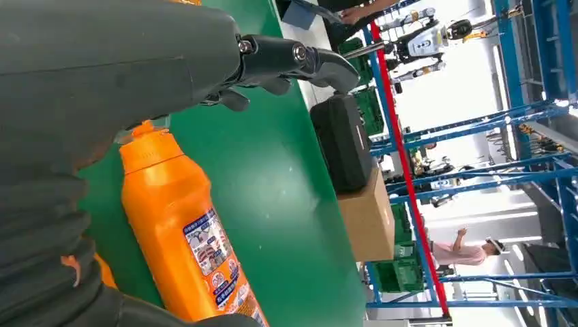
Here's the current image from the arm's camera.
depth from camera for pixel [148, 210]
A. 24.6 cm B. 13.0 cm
A
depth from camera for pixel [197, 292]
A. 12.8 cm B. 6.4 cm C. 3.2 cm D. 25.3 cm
D
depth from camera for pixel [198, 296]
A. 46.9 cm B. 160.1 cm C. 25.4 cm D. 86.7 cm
C
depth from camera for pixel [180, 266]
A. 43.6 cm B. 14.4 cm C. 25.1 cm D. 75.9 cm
C
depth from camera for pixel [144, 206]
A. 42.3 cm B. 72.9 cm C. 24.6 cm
C
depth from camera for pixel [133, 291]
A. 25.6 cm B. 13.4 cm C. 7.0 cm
A
